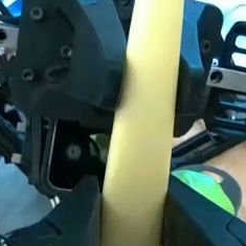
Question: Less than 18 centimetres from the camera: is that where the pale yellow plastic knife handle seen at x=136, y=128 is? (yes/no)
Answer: Yes.

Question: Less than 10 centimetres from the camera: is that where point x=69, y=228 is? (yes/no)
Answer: Yes.

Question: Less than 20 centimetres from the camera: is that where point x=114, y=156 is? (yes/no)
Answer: Yes.

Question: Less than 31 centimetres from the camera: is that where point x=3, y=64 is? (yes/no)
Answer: Yes.

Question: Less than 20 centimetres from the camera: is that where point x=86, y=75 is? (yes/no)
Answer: Yes.

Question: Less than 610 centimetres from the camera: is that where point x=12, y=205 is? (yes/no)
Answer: Yes.

